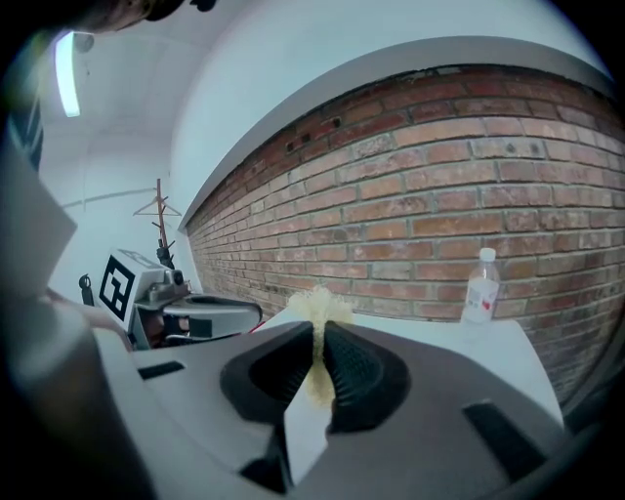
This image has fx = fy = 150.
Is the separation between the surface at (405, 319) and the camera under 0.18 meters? No.
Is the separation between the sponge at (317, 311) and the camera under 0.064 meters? No.
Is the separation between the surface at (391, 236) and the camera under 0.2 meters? No.
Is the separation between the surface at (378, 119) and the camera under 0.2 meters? No.
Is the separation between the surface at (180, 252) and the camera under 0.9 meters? No.
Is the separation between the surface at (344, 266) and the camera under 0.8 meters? Yes.
